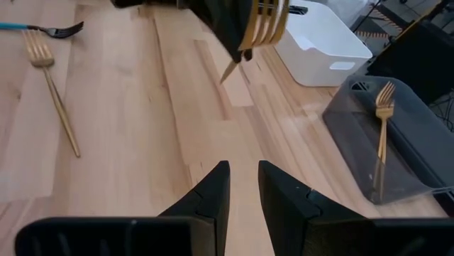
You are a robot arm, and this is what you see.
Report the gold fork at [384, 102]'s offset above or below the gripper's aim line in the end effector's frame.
0.040 m down
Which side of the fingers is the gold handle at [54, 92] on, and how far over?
0.233 m left
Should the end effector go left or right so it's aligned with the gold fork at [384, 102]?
Right
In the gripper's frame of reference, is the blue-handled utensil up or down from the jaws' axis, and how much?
0.070 m up
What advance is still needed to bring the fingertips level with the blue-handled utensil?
0.293 m
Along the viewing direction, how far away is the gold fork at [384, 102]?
0.398 m
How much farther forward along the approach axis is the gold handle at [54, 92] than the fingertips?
0.197 m
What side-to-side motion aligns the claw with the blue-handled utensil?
0.275 m left
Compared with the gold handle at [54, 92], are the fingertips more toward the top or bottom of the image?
Bottom
